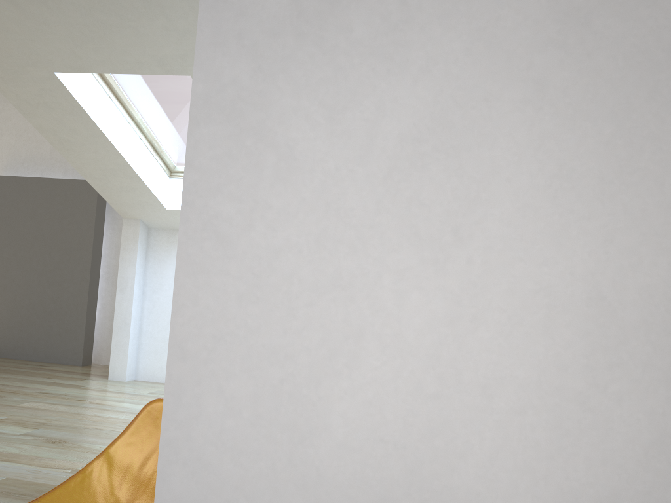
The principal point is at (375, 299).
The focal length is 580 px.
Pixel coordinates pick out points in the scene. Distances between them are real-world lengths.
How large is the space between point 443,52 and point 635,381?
0.55 ft

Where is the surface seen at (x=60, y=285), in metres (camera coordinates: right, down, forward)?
(-3.81, -0.18, 7.03)

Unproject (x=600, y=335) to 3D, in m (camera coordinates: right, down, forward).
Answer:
(0.10, 0.02, 0.25)

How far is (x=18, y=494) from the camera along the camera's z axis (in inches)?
106

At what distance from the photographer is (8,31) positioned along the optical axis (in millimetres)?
3851

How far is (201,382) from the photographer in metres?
0.28

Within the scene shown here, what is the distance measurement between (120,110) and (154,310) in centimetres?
219

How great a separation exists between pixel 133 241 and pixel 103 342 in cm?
181

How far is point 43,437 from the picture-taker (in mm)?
3692

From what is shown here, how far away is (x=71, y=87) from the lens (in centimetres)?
436

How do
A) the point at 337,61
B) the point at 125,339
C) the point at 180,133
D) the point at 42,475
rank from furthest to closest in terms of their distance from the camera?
the point at 125,339 → the point at 180,133 → the point at 42,475 → the point at 337,61

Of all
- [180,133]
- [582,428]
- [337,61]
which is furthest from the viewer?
[180,133]

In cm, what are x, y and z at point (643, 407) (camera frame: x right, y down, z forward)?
(11, 5, 25)

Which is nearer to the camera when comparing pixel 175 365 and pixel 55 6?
pixel 175 365

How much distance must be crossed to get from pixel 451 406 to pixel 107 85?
533cm

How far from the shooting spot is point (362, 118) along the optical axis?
269mm

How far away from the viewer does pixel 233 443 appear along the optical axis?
0.90 feet

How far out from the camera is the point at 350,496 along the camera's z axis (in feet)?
0.87

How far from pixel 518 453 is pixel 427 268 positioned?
9 cm

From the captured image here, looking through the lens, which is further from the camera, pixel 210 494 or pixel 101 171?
pixel 101 171

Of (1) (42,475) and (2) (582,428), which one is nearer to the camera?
(2) (582,428)

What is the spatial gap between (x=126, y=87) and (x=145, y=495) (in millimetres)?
4346

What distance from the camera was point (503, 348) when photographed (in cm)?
26
